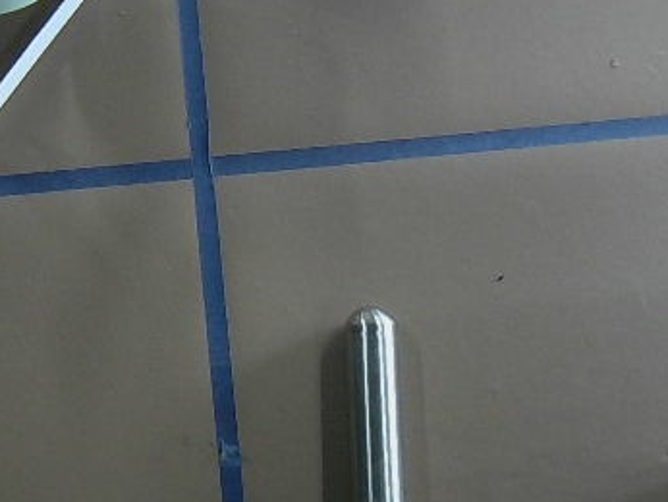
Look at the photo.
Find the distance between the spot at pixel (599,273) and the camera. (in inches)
16.9 in.
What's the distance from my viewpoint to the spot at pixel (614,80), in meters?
0.440 m.
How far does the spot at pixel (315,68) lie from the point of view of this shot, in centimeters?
43.1 cm.
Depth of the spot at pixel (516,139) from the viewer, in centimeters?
43.4 cm.
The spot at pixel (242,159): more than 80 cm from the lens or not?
No.
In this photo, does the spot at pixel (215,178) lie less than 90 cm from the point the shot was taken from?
Yes.
